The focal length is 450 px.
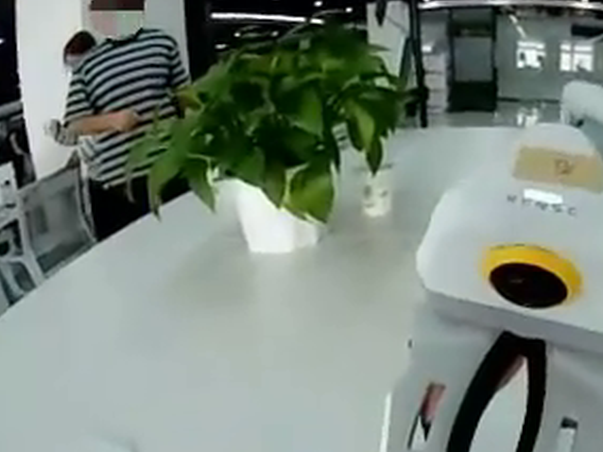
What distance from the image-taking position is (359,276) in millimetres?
556

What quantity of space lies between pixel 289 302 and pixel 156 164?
24.9 centimetres

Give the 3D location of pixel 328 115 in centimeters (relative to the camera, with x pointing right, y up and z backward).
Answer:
(2.8, 14.3, -57.6)

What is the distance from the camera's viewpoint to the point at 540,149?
111mm

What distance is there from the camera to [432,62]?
579.8 cm

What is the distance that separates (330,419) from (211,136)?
1.291 feet

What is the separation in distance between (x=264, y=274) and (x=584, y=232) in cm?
54.3

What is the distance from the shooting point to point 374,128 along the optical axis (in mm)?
580

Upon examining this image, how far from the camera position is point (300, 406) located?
1.152 ft

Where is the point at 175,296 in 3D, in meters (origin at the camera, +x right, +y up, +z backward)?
(-0.183, -0.090, -0.623)

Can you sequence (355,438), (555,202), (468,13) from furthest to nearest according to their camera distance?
(468,13) → (355,438) → (555,202)

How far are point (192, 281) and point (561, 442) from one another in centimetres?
59.4

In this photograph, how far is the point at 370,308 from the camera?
1.565 feet

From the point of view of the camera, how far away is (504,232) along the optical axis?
105 mm

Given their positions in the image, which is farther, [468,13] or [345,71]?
[468,13]

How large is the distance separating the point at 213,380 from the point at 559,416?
1.140ft

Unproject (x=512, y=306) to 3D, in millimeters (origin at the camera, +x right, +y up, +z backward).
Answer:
(63, -23, -123)

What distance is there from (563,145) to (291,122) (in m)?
0.426

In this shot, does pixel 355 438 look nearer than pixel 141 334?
Yes

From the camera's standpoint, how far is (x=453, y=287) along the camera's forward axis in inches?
5.22

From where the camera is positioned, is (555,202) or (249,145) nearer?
(555,202)

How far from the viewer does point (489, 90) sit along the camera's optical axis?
18.200 ft

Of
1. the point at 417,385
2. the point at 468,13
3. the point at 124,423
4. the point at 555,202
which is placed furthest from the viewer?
the point at 468,13
